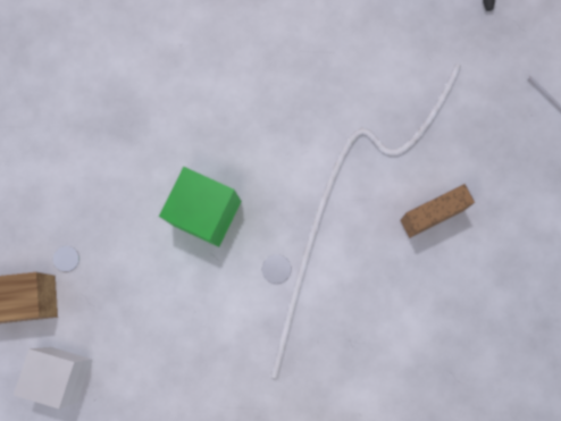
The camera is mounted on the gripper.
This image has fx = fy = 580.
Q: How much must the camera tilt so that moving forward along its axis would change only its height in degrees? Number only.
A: 12
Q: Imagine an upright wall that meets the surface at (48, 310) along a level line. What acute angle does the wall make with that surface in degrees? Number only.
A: 0
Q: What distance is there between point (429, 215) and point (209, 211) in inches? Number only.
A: 7.0
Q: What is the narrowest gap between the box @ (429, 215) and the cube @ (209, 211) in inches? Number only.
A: 5.5
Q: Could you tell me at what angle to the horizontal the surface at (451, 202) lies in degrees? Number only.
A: 0
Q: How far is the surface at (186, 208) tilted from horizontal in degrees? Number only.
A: 0
